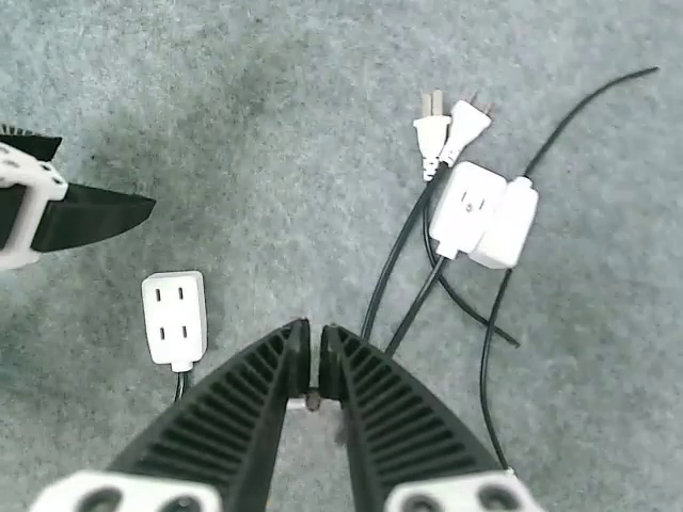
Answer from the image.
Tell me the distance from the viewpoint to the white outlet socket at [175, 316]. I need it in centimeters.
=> 28.0 cm
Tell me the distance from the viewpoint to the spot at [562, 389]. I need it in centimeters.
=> 31.6 cm
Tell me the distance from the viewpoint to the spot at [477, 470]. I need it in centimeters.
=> 8.0 cm
